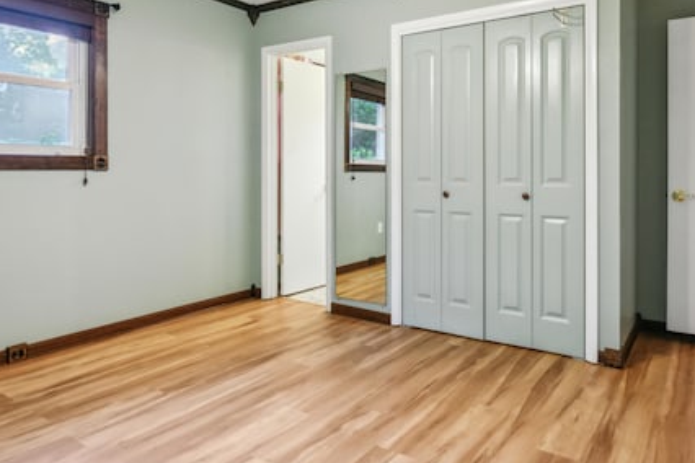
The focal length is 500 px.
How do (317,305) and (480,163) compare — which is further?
(317,305)

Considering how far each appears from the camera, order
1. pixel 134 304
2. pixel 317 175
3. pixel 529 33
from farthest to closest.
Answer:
1. pixel 317 175
2. pixel 134 304
3. pixel 529 33

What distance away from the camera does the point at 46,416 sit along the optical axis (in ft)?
8.09

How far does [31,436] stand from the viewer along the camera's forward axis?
230 centimetres

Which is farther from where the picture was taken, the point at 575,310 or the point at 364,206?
the point at 364,206

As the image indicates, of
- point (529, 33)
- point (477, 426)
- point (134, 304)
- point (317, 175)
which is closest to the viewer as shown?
point (477, 426)

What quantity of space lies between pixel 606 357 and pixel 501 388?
28.3 inches

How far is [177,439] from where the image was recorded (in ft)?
7.30

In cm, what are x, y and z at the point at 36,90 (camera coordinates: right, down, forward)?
(-185, -86, 312)

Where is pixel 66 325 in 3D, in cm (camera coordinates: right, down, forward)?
(-173, 56, 336)

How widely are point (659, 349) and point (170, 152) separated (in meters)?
3.58

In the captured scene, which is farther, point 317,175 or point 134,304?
point 317,175

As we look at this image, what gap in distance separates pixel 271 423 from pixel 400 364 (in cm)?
89

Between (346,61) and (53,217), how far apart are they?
220 centimetres

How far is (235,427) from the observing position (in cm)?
230

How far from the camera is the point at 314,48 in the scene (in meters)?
3.91

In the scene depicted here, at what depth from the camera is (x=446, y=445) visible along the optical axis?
2078 millimetres

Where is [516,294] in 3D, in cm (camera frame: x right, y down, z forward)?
(106, 39, 311)

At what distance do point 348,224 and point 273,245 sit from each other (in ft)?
2.75

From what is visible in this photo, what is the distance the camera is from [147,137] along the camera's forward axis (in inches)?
144

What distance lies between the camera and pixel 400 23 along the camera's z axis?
3406mm

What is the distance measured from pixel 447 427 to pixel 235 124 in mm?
3021

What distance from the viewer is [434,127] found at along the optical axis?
131 inches
